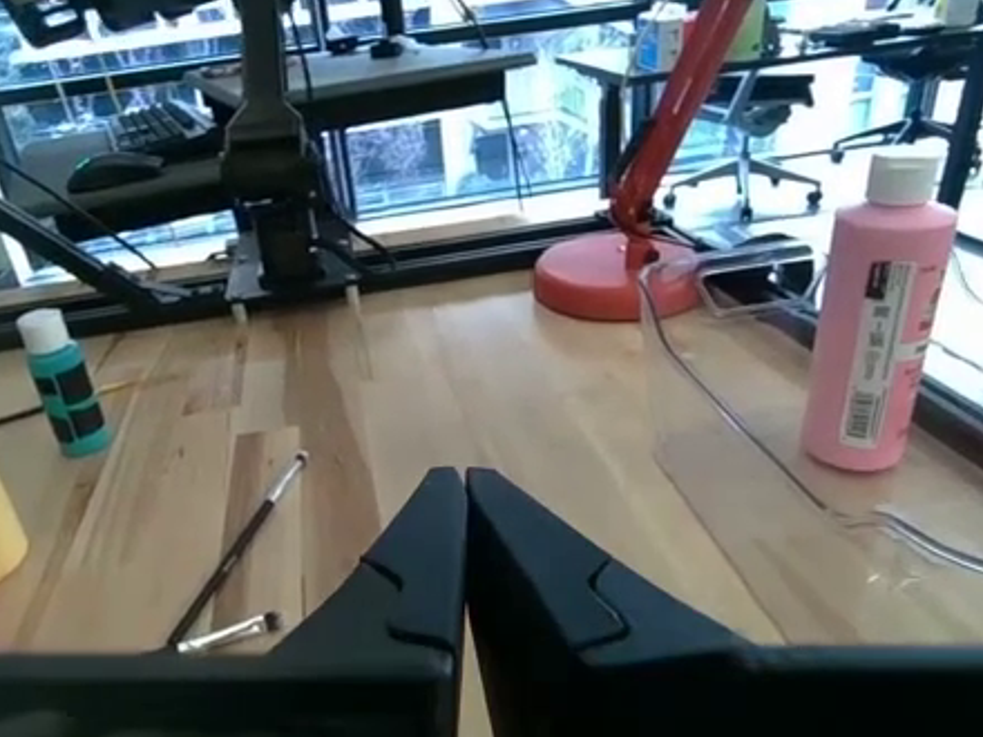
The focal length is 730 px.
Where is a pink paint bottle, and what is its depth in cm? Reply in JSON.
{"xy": [892, 242], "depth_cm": 33.0}
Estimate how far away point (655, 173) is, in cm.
55.4
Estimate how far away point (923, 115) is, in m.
3.42
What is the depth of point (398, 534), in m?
0.08
